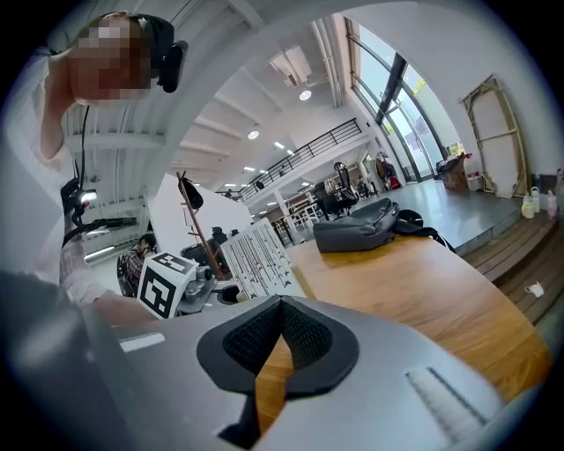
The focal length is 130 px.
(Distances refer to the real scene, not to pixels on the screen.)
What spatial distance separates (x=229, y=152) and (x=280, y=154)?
2.531 m

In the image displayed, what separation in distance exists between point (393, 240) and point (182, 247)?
3482 mm

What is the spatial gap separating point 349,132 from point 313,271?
684.2 centimetres

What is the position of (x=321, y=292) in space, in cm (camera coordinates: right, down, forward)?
(9.6, 15.6, 30.7)

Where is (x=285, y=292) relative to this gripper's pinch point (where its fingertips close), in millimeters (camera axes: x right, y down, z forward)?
(10, 30, 61)

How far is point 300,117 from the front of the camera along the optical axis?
5.035 metres

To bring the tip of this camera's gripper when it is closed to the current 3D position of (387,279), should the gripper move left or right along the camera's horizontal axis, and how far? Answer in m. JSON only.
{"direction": "right", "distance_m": 0.227}

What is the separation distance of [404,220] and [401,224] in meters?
0.049

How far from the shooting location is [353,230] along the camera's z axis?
1.333ft

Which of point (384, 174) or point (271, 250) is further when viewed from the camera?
point (384, 174)

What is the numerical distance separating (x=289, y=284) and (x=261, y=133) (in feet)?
22.825

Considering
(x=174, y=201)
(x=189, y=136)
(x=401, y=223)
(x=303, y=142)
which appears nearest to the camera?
(x=401, y=223)

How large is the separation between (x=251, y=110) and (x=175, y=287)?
6629 millimetres

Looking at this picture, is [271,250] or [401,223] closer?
[271,250]

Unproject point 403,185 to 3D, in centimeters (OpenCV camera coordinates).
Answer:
(423.8, -158.1, 361.0)

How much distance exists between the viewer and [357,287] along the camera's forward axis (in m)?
0.260

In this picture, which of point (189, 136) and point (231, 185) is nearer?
point (189, 136)

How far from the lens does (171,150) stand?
4.670 feet

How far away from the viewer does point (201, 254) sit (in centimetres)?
275.0

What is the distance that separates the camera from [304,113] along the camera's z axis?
192.84 inches

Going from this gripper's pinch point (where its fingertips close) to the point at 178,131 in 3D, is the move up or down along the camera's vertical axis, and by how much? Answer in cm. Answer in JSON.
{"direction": "up", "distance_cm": 134.9}

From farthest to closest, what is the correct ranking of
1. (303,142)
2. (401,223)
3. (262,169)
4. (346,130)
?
(262,169), (303,142), (346,130), (401,223)

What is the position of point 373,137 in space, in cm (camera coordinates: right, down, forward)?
(350.6, -358.2, 395.8)

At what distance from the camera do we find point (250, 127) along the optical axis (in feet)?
16.629

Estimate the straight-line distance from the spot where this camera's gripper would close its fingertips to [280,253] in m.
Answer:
0.079

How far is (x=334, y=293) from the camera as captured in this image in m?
0.279

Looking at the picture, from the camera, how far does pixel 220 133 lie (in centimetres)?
461.1
